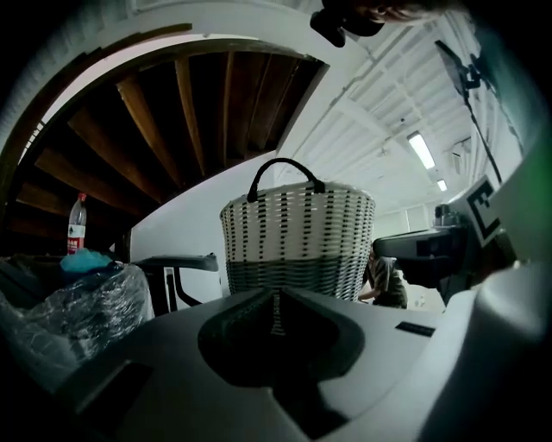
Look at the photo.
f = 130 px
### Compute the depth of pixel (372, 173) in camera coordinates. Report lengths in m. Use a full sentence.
The depth of pixel (372, 173) is 2.468 m.

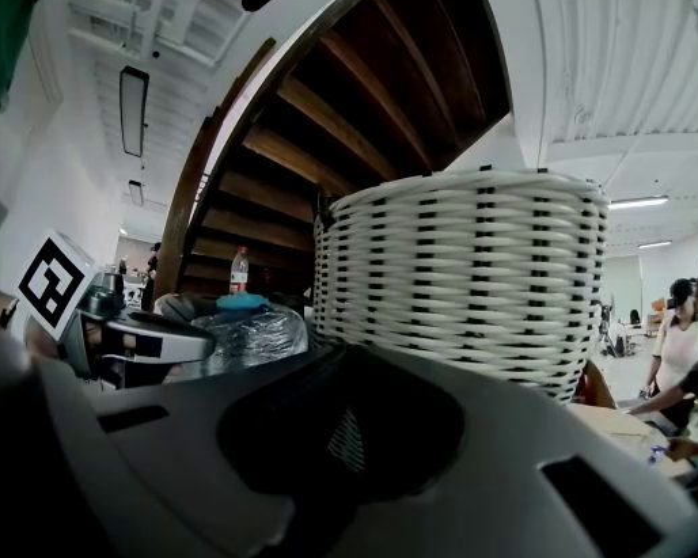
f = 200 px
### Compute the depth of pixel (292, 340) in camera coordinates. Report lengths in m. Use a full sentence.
The depth of pixel (292, 340) is 0.771 m.

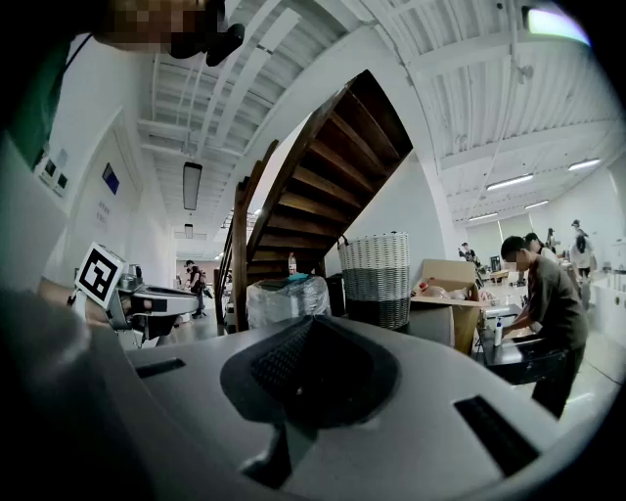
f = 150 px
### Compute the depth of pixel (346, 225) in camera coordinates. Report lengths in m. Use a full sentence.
The depth of pixel (346, 225) is 2.241 m.

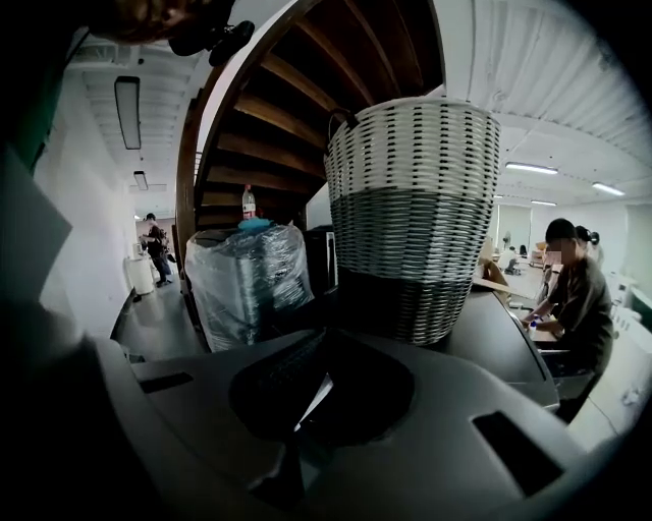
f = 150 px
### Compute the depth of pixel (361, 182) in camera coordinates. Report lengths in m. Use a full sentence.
The depth of pixel (361, 182) is 0.242 m.

